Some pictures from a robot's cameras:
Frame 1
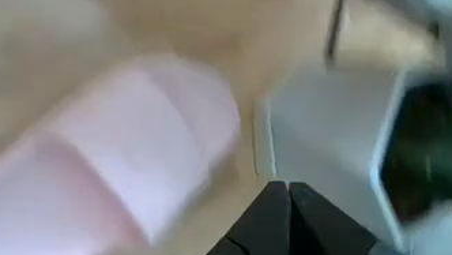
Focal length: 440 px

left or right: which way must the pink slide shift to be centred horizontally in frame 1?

right

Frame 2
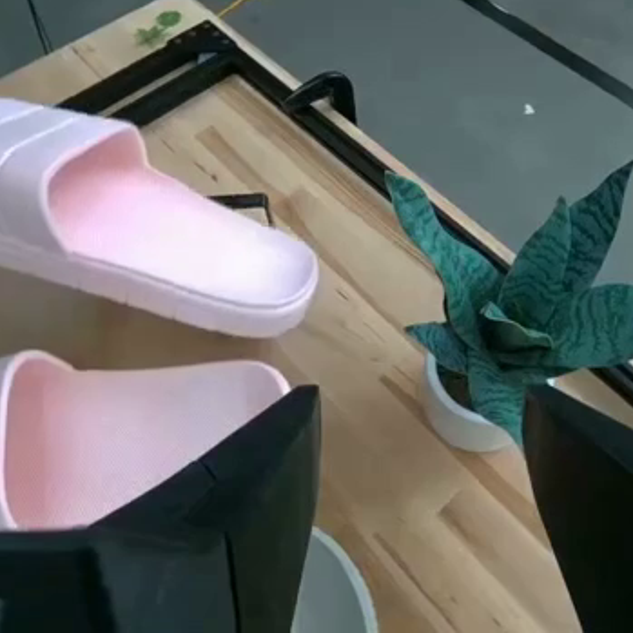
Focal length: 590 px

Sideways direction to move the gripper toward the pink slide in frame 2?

left

